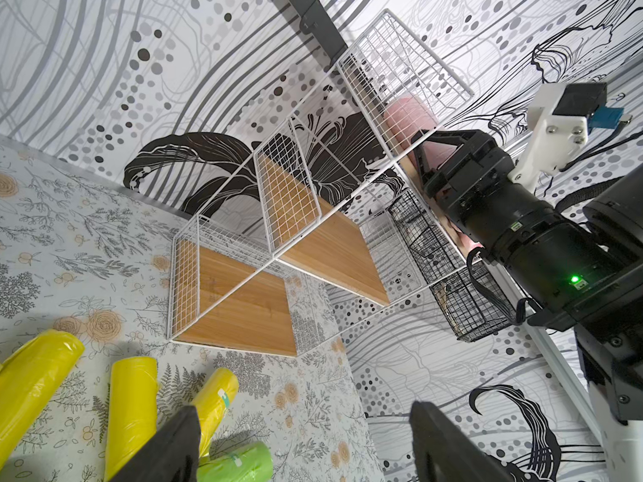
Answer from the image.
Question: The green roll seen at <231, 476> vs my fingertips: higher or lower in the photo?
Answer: lower

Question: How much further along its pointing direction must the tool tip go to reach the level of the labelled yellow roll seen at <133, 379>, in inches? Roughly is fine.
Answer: 7

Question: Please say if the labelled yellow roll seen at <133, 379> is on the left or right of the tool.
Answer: left

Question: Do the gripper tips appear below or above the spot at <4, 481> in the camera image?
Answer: above

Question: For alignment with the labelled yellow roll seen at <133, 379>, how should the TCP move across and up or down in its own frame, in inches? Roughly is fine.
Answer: 8 left and 8 down

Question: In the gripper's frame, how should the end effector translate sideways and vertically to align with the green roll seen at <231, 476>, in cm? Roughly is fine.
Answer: 9 left and 32 down

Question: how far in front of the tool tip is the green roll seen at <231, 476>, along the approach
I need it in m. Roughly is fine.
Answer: 0.15

